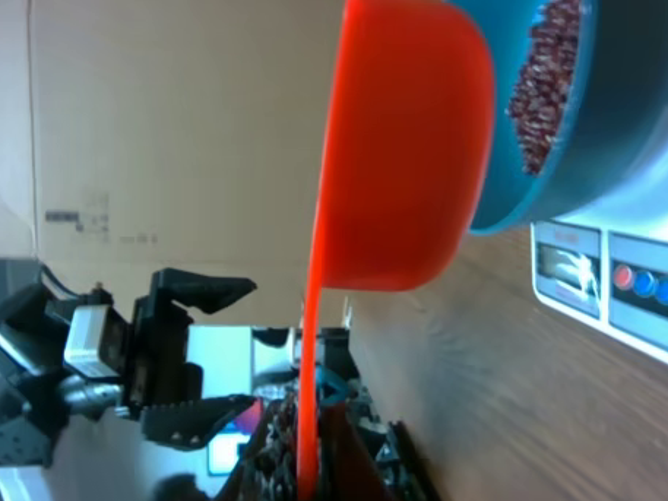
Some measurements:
Camera-wise, the point at (370, 152) or the point at (180, 194), which is closer? Format: JSON
Answer:
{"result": "point at (370, 152)"}
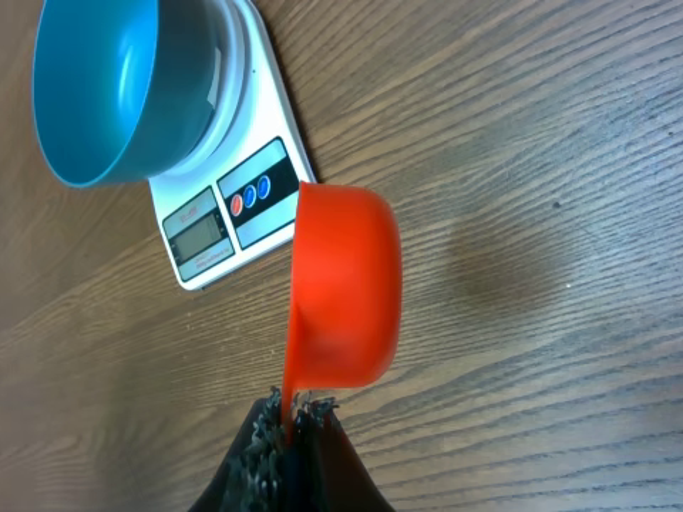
Camera-wise, the point at (363, 74) or the point at (574, 280), which is closer? Format: JSON
Answer:
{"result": "point at (574, 280)"}
